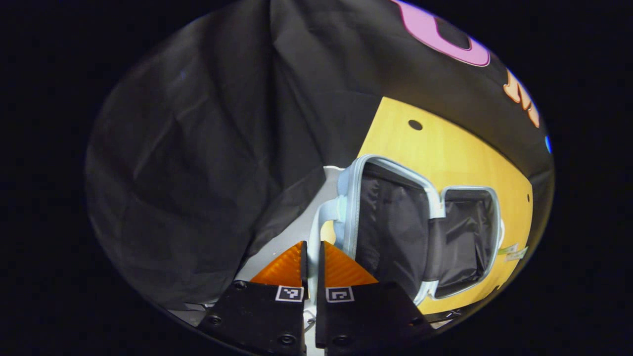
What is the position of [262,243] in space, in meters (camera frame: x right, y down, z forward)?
(-0.378, 0.499, 0.981)

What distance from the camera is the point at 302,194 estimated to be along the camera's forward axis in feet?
3.351

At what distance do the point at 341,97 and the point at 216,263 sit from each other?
3.783ft

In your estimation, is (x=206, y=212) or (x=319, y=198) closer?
(x=206, y=212)

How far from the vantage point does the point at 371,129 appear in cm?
45.9

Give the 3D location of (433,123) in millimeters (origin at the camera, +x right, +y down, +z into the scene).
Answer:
(453, -251, 447)

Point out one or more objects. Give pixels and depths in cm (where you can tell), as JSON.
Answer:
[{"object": "wooden table", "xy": [445, 148], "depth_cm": 39.3}, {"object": "pale handle", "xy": [319, 222]}, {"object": "suitcase", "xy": [390, 222]}]

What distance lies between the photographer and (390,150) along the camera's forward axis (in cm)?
41.2

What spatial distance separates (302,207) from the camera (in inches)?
41.16

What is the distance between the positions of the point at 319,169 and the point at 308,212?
34.7 cm

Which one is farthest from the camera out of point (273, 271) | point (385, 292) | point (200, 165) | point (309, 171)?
point (309, 171)

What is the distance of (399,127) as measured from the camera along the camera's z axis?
1.480 feet

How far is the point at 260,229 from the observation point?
93.4 centimetres

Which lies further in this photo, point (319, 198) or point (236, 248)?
point (319, 198)

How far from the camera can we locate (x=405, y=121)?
1.521 ft

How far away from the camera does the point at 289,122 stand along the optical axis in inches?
26.32

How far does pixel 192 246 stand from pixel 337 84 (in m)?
0.984

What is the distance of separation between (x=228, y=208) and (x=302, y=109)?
0.615m
